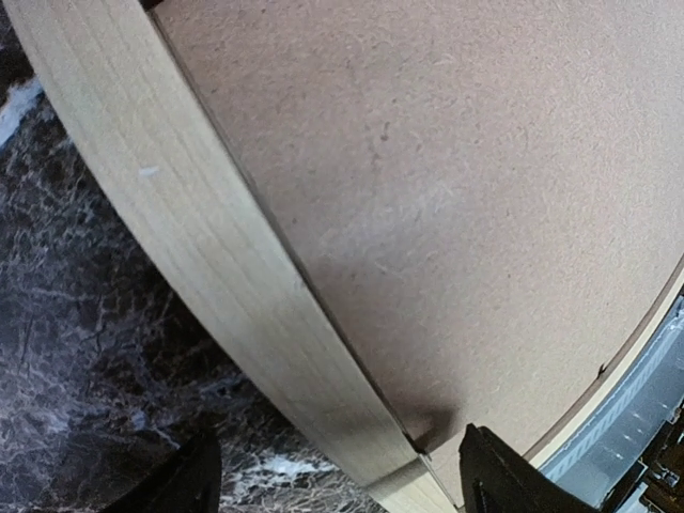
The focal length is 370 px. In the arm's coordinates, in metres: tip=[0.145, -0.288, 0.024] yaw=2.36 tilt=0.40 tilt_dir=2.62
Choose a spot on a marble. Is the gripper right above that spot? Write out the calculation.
Marble: pixel (112, 374)
Going straight down, the gripper lands at: (341, 452)
Error right in the image ≈ -0.056 m
Error up in the image ≈ 0.029 m
Image right, in the arm's axes = (cos(yaw), sin(yaw)) = (cos(2.36), sin(2.36)) = (-0.710, 0.704)
Image up, in the arm's axes = (-sin(yaw), cos(yaw)) = (-0.704, -0.710)
Move = error right × image right + error up × image up = -0.056 × (-0.710, 0.704) + 0.029 × (-0.704, -0.710) = (0.019, -0.060) m
New position = tip + move = (0.145, -0.288) + (0.019, -0.060) = (0.164, -0.348) m
Length of the move = √(0.019² + (-0.060)²) = 0.063 m
Lined up (within 0.02 m)? 0.063 ≥ 0.02, so no
